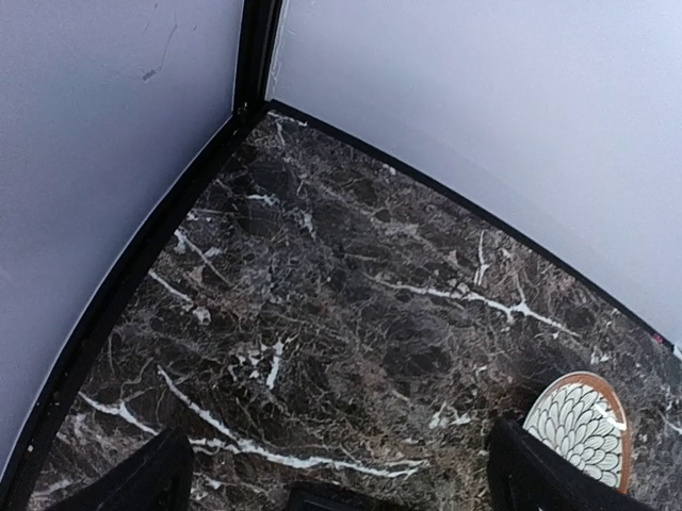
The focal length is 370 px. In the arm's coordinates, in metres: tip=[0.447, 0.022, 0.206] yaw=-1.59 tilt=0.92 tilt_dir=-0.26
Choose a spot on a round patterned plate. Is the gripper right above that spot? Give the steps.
Round patterned plate: at (577, 417)
Spot straight below the gripper: (267, 436)
Gap right in the picture ≈ 0.330 m
Gap up in the picture ≈ -0.013 m (measured in the arm's xy plane; from this camera angle, the point appears above the landing spot)
Picture right, in the arm's axes = (cos(yaw), sin(yaw)) = (cos(-1.59), sin(-1.59)) = (-0.019, -1.000)
Picture up, in the arm's axes = (-sin(yaw), cos(yaw)) = (1.000, -0.019)
Move = gap right · picture right + gap up · picture up = 0.330 · (-0.019, -1.000) + (-0.013) · (1.000, -0.019) = (-0.019, -0.330) m
Target = tip + move = (0.447, 0.022) + (-0.019, -0.330) = (0.428, -0.308) m
Length of the move = √((-0.019)² + (-0.330)²) = 0.331 m
Lined up (within 0.02 m)? 0.331 ≥ 0.02, so no
